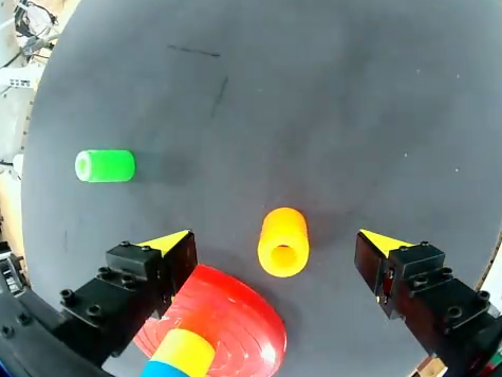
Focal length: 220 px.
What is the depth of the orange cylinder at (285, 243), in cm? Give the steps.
True size ≈ 2.8 cm
Endpoints: (258, 243), (309, 243)
Apparent size = 309 − 258 = 51 px
Distance = focal length × true size ÷ apparent size = 220 × 2.8 ÷ 51 = 12.1 cm
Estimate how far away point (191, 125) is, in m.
0.167
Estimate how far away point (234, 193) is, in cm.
16.4
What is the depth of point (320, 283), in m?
0.159
